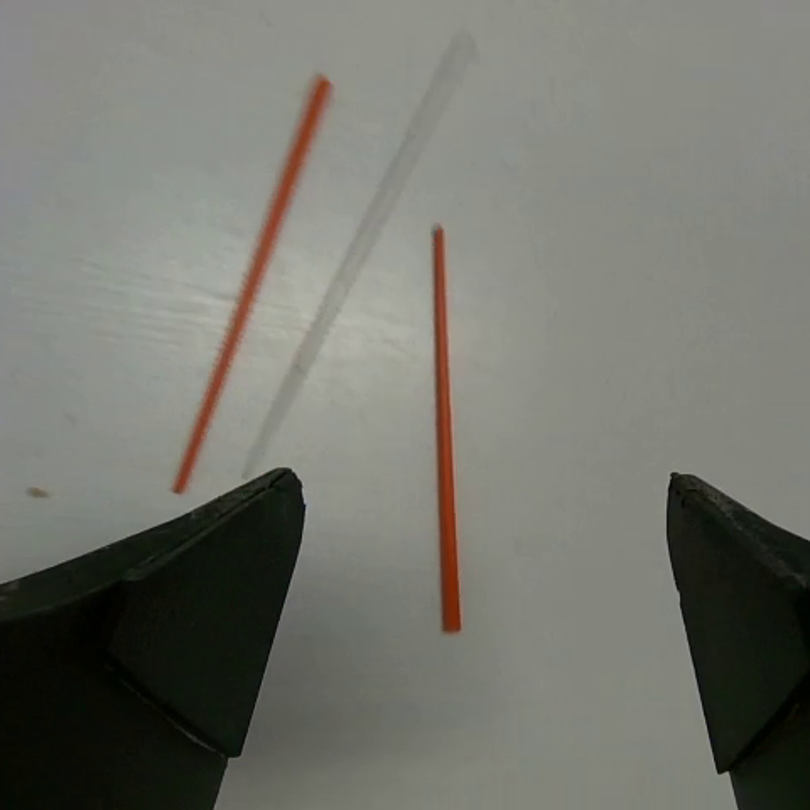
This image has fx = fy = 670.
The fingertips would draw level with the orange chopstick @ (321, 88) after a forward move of 21.6 centimetres.
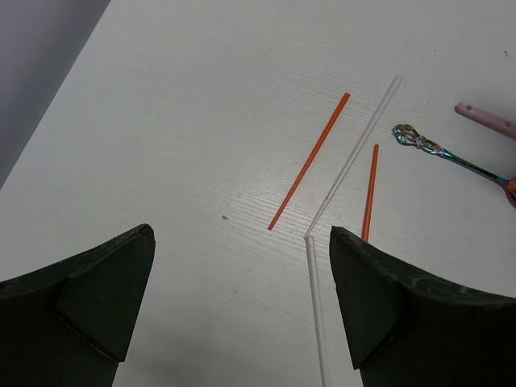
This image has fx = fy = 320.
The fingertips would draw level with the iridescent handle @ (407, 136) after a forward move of 20.7 centimetres.
